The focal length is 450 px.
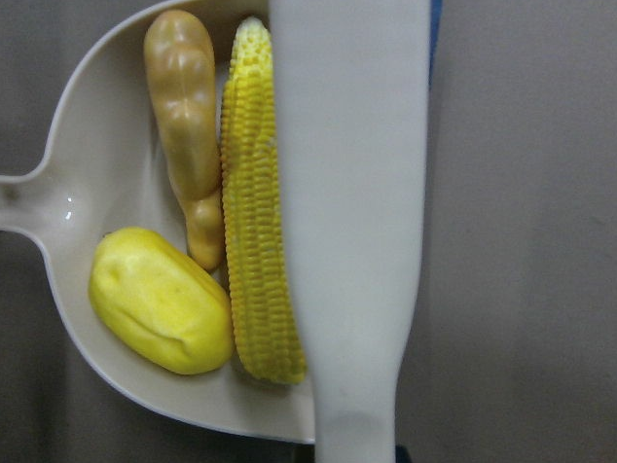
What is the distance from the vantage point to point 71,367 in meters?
0.324

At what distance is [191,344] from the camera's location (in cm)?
23.9

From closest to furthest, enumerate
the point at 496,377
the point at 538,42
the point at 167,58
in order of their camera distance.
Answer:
the point at 167,58 < the point at 538,42 < the point at 496,377

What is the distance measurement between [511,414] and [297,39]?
268mm

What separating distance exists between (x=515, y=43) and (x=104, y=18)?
0.252 m

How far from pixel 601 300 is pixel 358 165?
0.754 feet

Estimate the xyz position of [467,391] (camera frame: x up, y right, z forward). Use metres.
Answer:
(-0.100, 0.100, 0.282)

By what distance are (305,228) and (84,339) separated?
177mm

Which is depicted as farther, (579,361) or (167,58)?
(579,361)

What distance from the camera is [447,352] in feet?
0.921

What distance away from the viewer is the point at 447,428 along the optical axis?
28.6 cm

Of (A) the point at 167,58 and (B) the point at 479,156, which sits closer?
(A) the point at 167,58

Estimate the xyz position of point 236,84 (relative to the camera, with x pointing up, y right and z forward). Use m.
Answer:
(0.077, -0.037, 0.235)

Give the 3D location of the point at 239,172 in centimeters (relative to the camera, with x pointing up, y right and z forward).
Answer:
(3.1, -3.6, 23.6)

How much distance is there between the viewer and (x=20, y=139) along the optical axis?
1.007ft

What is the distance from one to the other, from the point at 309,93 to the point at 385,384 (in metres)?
0.077

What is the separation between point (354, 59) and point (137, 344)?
0.196 metres

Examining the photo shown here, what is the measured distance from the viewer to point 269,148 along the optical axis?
23.1 centimetres

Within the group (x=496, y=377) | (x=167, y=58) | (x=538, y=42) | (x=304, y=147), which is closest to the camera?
(x=304, y=147)

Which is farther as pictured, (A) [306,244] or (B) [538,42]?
(B) [538,42]

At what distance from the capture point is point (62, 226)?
0.252m

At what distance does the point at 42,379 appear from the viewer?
328 millimetres

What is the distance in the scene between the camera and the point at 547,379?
275 millimetres
